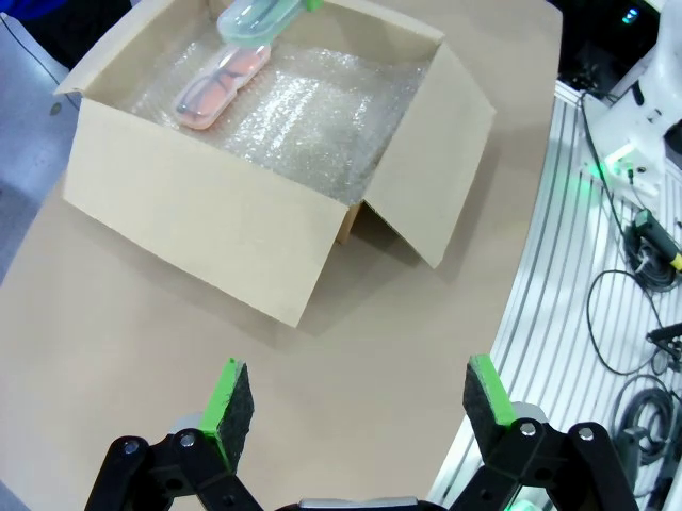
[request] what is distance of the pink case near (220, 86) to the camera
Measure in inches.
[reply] 17.4 in.
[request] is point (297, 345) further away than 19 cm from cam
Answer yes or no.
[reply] Yes.
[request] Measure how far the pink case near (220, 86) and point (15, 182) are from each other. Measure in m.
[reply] 1.672 m.
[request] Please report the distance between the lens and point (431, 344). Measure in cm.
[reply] 40.4 cm.
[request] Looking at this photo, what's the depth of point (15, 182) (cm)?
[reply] 134.4 cm.
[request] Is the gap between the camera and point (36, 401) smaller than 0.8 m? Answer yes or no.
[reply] Yes.
